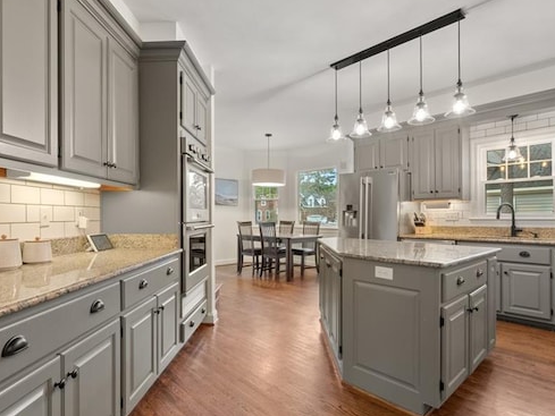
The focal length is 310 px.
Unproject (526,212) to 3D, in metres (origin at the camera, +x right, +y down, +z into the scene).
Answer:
(2.98, 0.06, 3.86)

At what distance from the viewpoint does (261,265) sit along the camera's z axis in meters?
6.34

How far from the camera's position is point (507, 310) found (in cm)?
333

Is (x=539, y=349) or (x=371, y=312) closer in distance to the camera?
(x=371, y=312)

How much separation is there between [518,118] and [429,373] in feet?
11.8

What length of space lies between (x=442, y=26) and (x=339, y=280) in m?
2.25

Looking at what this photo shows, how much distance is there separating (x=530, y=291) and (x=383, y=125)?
2289 millimetres

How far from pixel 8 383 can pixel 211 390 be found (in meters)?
1.33

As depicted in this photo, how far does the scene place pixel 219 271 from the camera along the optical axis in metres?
6.27

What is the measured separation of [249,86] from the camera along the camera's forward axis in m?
3.94

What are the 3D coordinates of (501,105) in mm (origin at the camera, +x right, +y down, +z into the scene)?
(2522, -1150, 3668)

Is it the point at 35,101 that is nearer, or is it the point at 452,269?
the point at 35,101

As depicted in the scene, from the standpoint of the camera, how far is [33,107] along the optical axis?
4.71 feet

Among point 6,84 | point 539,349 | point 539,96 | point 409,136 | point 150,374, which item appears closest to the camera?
point 6,84

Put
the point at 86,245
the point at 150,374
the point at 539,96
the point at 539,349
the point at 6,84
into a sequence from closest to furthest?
the point at 6,84 → the point at 150,374 → the point at 86,245 → the point at 539,349 → the point at 539,96

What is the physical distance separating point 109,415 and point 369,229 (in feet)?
12.1

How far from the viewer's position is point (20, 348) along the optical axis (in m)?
0.94

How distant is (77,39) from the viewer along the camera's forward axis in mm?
1761

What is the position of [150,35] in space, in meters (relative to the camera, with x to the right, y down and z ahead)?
(-1.06, -1.43, 2.62)

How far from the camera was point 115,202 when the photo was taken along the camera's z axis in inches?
95.4

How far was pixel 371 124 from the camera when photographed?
191 inches

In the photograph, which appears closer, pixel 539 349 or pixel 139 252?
pixel 139 252

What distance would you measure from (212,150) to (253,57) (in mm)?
1041
